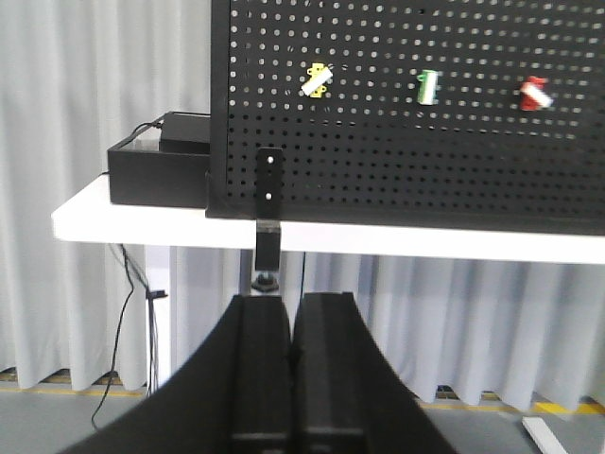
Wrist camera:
Q1. Measured from the camera, is the spot at 46,140 farther than the spot at 269,255? Yes or no?
A1. Yes.

Q2. For the spot at 302,406 and the spot at 581,299, whose distance to the camera is larger?
A2. spot at 581,299

Q3. From the spot at 269,255, how far is the spot at 459,13 (metres)? Just the number.
A3. 0.348

Q4. What's the z-distance of the spot at 28,113 from the camera (metres)? Just the number.
A4. 1.234

Q5. Could you estimate how far the spot at 570,152 is from the camera (metres)? Just the number.
A5. 0.575

Q6. The spot at 459,13 is how far from the camera (metres)? Just the number.
A6. 0.520

Q7. Measure the spot at 28,113 to the spot at 302,406, straight line. Measure in metres. Just the number.
A7. 1.374

